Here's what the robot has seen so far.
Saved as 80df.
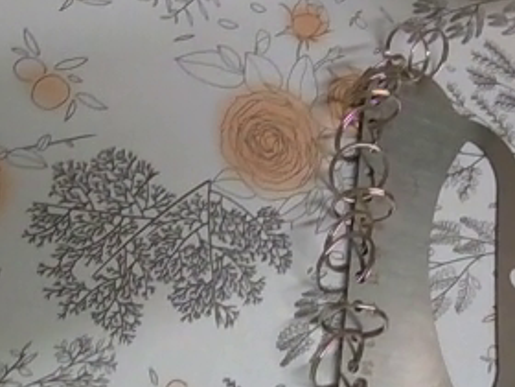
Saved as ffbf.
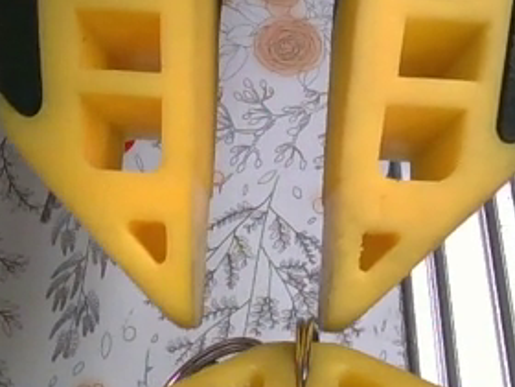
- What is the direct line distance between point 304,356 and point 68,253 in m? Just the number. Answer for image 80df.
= 0.083
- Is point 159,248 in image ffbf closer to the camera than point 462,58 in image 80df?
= yep
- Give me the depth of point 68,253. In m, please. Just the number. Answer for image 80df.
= 0.222
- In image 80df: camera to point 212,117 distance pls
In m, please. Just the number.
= 0.253
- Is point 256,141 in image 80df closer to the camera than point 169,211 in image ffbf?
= nope
